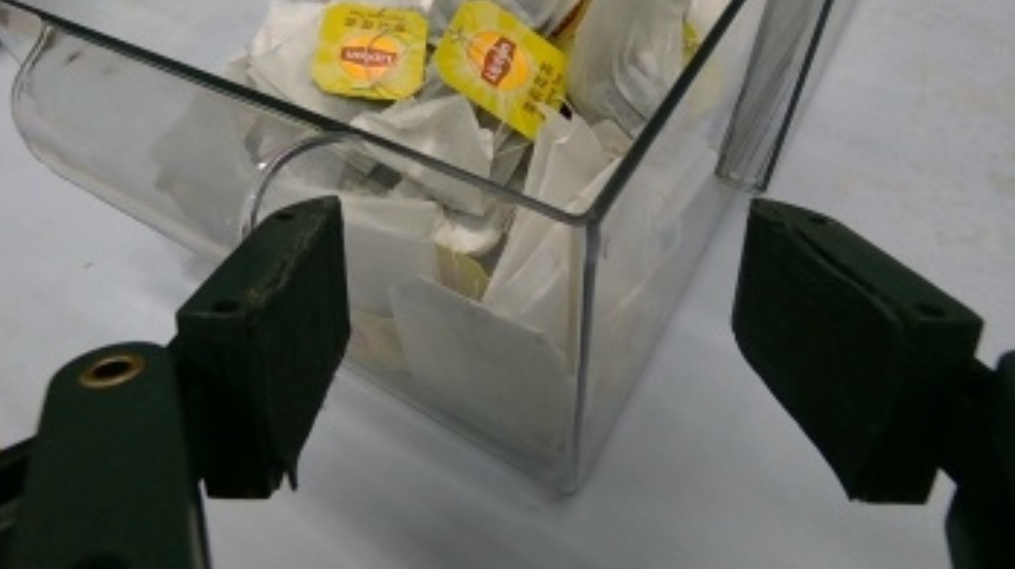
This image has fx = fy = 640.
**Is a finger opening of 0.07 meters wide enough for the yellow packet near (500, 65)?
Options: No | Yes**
Yes

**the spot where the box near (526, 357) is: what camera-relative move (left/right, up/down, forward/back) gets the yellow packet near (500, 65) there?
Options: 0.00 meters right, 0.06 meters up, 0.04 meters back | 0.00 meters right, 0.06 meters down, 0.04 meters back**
0.00 meters right, 0.06 meters down, 0.04 meters back

